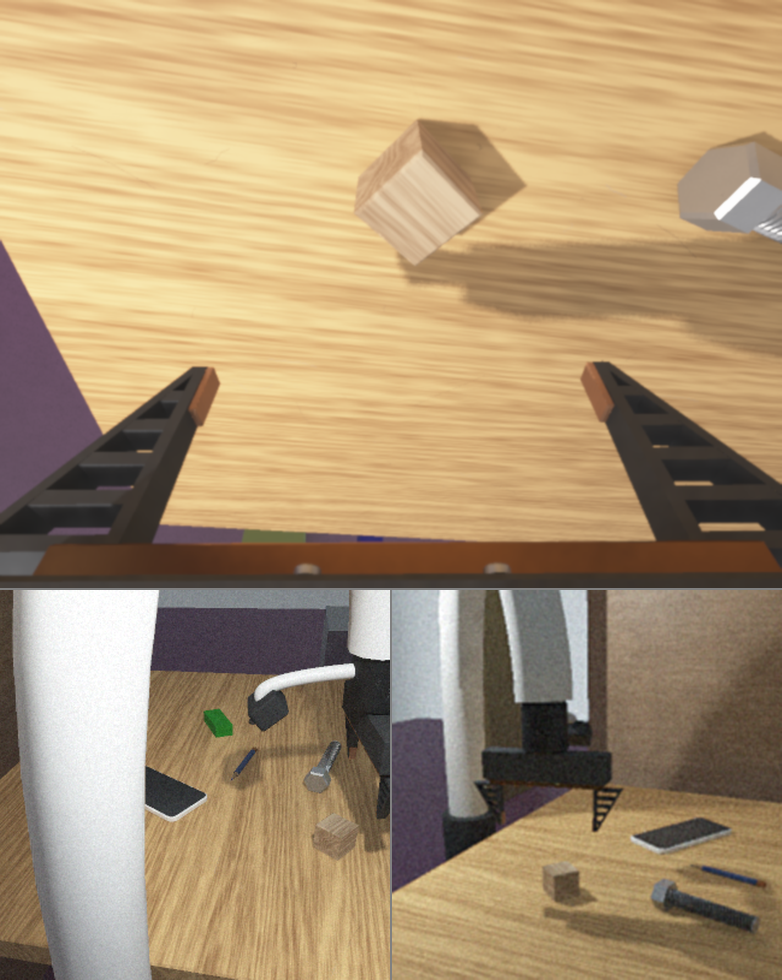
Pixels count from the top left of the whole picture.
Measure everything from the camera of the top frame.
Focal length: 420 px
| finger-to-cube gap | 6.6 cm |
